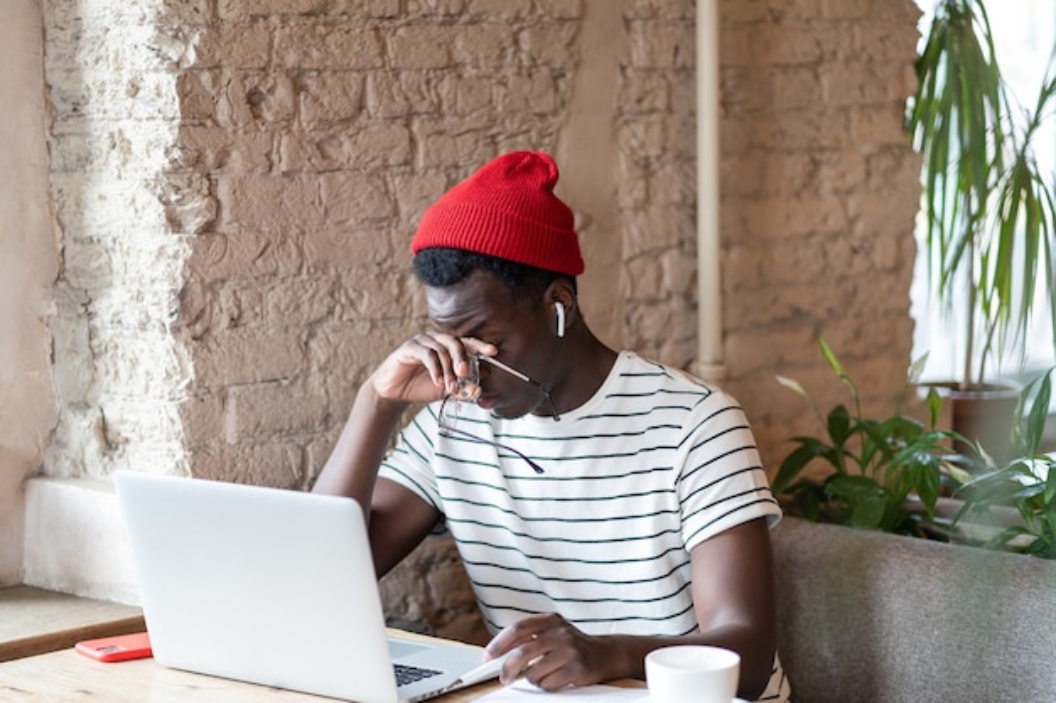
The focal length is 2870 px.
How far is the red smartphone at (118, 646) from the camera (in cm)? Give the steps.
Opposite edges: (77, 651), (150, 640)
Physical size across the view ≈ 9.2 cm
Size in pixels = sqrt((150 - 77)^2 + (651 - 640)^2) = 74 px
Distance from the camera = focal length * physical size / size in pixels = 2870 * 9.2 / 74 = 356.8 cm
